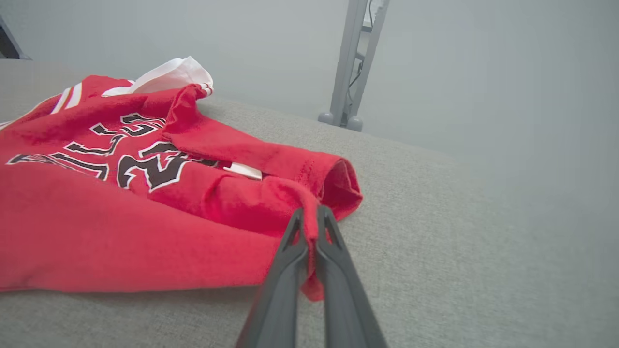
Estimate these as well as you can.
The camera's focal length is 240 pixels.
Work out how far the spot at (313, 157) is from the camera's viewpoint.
14.9 cm from the camera.
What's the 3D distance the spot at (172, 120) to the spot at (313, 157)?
That's roughly 17.0 cm.
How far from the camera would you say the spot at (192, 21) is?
Its depth is about 52.6 cm.
